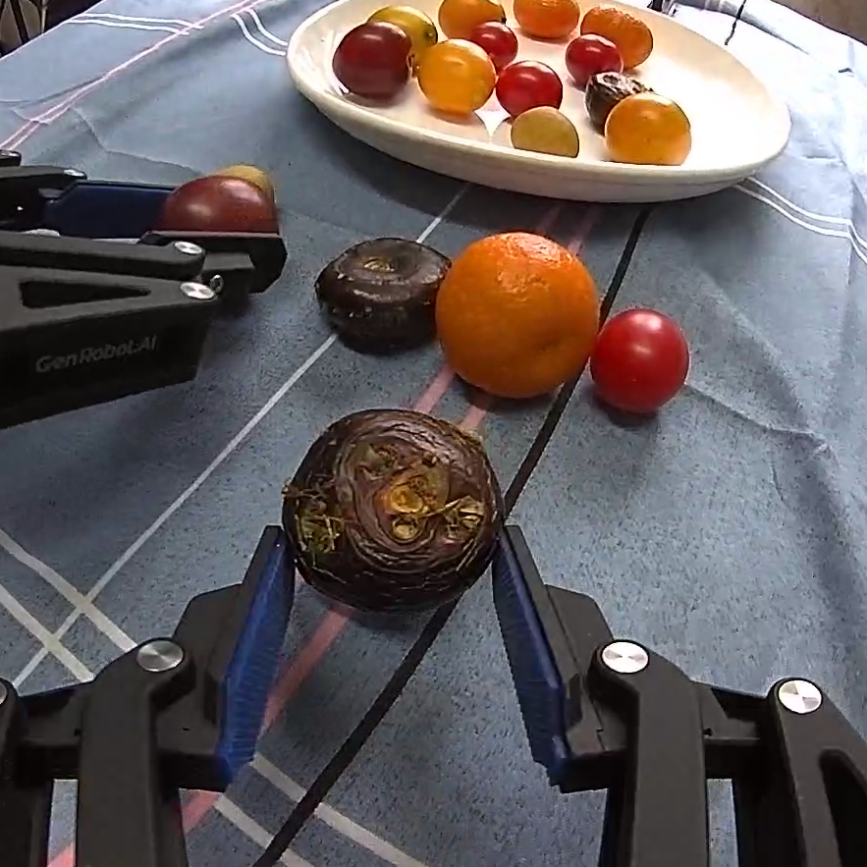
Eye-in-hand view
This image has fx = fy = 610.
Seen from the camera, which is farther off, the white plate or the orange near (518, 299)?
the white plate
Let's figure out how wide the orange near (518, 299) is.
1.7 in
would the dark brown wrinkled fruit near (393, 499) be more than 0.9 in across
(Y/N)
Y
